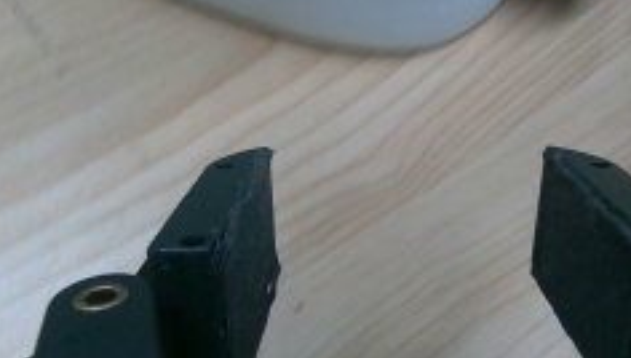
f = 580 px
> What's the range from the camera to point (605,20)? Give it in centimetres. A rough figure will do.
20
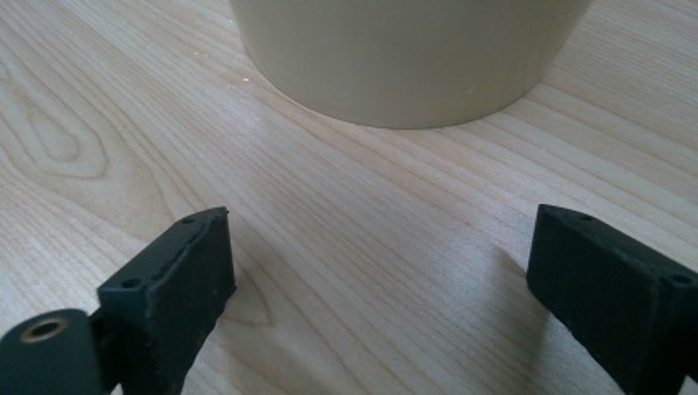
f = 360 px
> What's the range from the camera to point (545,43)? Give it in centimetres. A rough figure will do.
11
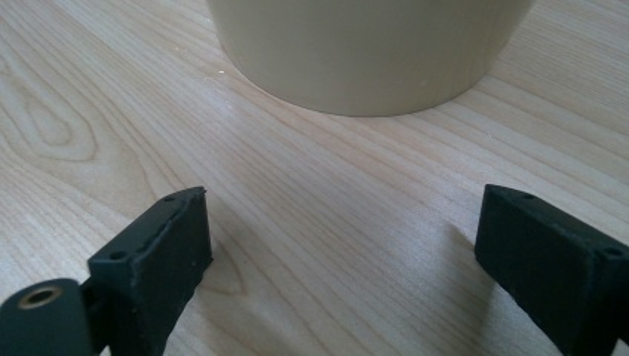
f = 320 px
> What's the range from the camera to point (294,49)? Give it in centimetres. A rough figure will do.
10
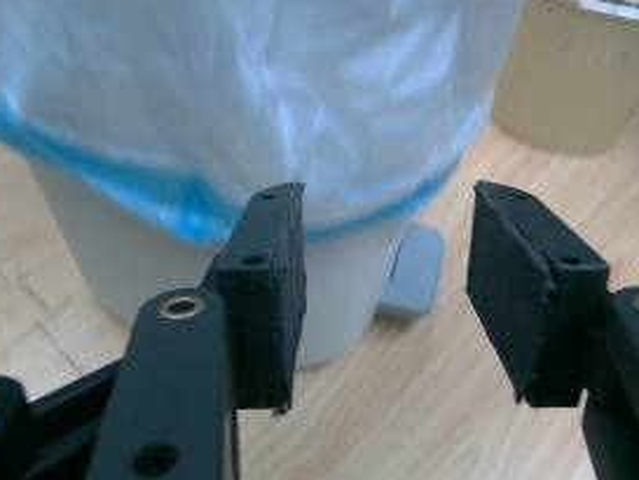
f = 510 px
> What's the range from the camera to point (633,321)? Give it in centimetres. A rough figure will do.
7
